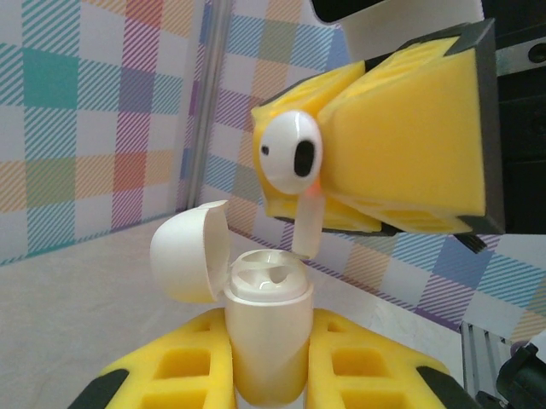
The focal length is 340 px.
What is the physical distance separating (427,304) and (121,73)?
80.2 cm

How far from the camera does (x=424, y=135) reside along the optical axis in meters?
0.062

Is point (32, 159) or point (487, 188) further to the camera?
point (32, 159)

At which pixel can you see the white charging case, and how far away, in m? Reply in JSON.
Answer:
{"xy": [267, 349], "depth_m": 0.069}

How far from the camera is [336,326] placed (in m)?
0.077

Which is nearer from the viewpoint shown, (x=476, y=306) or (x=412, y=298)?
(x=476, y=306)

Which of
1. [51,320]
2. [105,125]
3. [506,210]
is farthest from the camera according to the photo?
[105,125]

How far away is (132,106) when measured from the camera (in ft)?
2.324

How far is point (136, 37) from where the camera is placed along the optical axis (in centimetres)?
66.1

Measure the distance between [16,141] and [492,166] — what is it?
0.655 meters

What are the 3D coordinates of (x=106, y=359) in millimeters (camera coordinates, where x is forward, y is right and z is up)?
(421, -205, -195)

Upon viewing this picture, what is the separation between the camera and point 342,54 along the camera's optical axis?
720 mm

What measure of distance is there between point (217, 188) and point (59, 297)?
1.661 ft

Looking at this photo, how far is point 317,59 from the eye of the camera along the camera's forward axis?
0.747 metres

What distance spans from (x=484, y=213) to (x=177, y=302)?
549 mm

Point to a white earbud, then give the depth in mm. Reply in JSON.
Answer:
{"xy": [290, 153], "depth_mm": 58}

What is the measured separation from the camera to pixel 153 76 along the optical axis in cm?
73.0

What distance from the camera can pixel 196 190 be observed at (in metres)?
0.953

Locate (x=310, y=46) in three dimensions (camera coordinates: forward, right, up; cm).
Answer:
(74.9, 9.6, 35.8)
